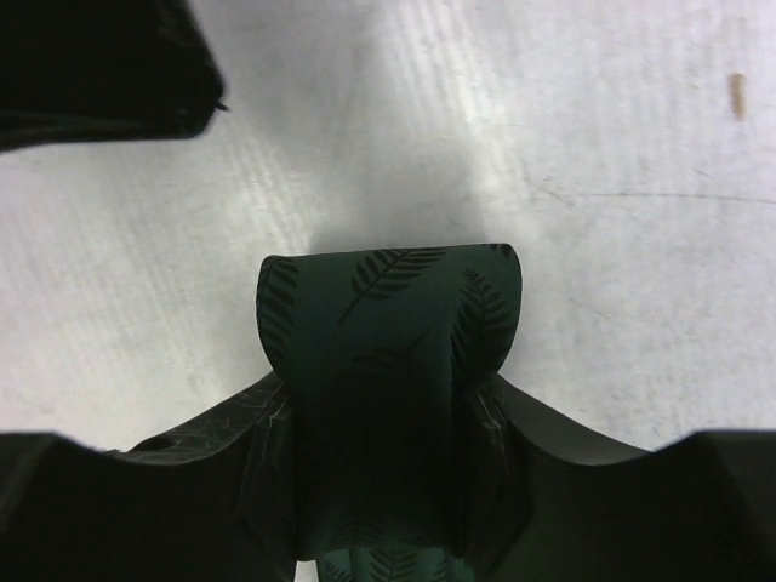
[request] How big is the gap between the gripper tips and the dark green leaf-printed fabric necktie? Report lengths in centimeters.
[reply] 4.2
